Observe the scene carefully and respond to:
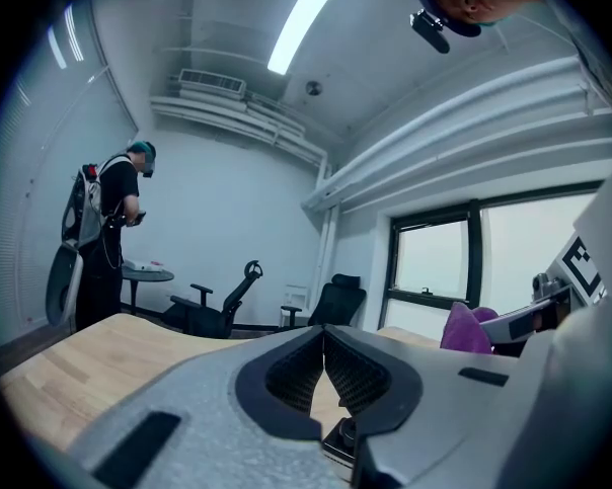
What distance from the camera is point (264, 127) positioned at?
1.775 m

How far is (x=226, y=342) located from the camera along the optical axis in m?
0.433

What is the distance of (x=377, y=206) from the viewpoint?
1646 mm

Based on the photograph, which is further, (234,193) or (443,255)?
(234,193)

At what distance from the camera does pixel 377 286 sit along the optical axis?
4.941 ft

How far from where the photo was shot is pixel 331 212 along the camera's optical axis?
2135 mm

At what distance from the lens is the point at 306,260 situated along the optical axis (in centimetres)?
234.2

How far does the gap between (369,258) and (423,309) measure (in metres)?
0.756

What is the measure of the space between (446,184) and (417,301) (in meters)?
1.098

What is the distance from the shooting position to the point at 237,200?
2.004m

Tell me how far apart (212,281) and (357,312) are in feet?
5.855

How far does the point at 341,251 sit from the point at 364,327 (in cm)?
102.0

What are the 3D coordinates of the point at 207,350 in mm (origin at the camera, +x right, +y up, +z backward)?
(-297, -308, -358)

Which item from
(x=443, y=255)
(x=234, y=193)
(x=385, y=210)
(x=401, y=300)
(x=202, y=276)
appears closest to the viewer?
(x=443, y=255)

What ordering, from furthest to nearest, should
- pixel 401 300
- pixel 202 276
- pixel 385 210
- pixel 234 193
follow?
1. pixel 234 193
2. pixel 202 276
3. pixel 385 210
4. pixel 401 300

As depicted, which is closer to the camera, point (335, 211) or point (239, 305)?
point (239, 305)

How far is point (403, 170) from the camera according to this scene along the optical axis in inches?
46.18

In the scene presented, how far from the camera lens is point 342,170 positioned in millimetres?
1431

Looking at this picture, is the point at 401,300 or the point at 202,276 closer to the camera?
the point at 401,300

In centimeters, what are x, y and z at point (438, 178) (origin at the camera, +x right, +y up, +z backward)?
(113.3, 59.1, -100.7)

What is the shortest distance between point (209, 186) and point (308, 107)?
70.98 inches

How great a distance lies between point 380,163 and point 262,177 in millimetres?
1644

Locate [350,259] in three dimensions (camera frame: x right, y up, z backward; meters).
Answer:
(0.555, -0.192, -1.878)
